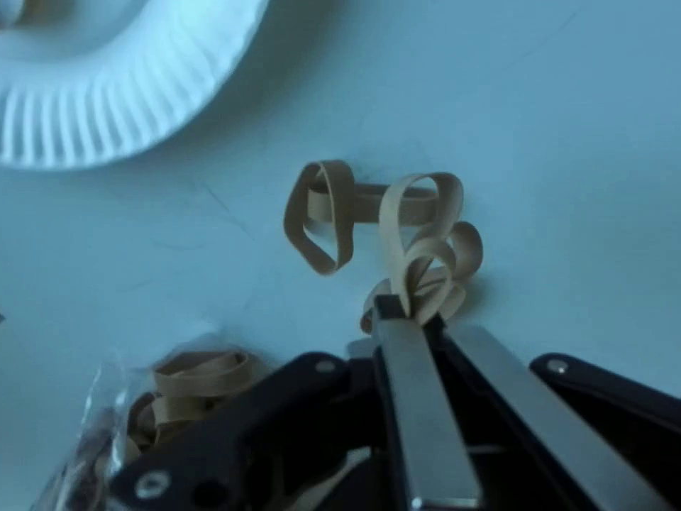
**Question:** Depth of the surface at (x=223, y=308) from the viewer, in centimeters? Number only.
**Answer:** 27.8

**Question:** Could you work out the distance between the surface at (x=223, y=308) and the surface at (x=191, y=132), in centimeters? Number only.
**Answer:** 9.8

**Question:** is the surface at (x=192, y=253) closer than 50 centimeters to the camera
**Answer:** Yes.

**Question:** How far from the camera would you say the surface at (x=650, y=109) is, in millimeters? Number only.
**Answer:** 210

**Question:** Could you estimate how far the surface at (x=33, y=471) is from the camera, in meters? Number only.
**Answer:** 0.365

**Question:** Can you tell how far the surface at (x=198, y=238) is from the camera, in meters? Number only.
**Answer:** 0.255

